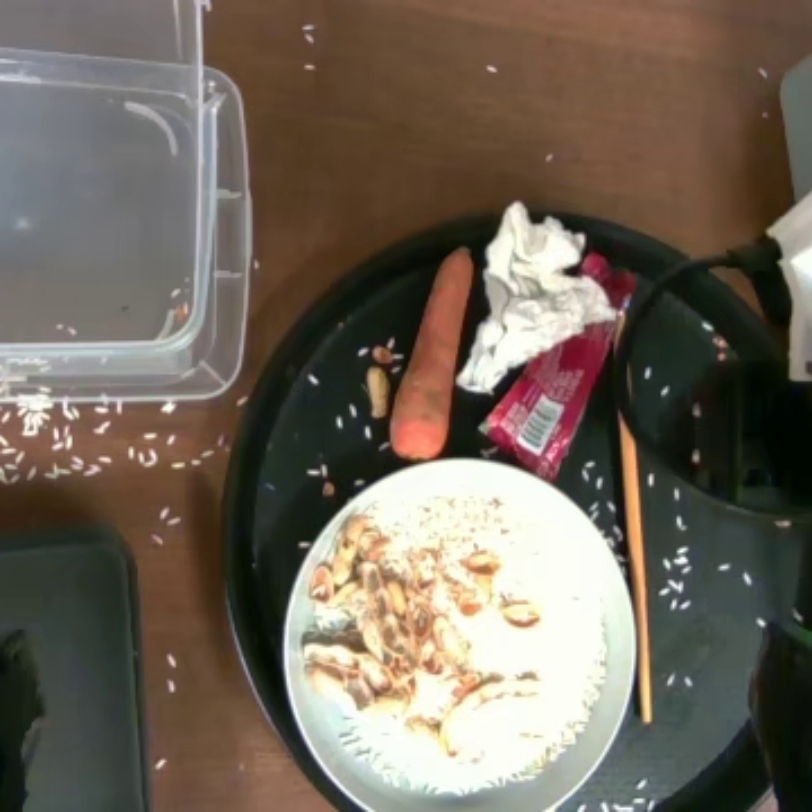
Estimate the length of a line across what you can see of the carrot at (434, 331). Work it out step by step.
True size ≈ 11.7 cm
Endpoints: (414, 459), (447, 257)
Size in the image = √((447 − 414)² + (459 − 257)²) = 205 px
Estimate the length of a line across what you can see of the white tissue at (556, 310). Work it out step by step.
True size ≈ 6.5 cm
Endpoints: (487, 295), (601, 321)
Size in the image = √((601 − 487)² + (321 − 295)²) = 117 px
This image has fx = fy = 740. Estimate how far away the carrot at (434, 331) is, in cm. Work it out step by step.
Distance = focal length × true size / size in the image = 740 × 11.7 / 205 = 42.2 cm
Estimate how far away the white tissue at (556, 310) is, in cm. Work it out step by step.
Distance = focal length × true size / size in the image = 740 × 6.5 / 117 = 41.1 cm
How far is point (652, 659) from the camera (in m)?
0.414
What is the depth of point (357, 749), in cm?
36.5
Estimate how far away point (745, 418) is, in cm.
29.1
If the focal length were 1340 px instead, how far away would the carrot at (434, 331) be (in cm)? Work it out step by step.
Distance = focal length × true size / size in the image = 1340 × 11.7 / 205 = 76.5 cm
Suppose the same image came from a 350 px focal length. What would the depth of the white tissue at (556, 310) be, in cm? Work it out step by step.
Distance = focal length × true size / size in the image = 350 × 6.5 / 117 = 19.4 cm
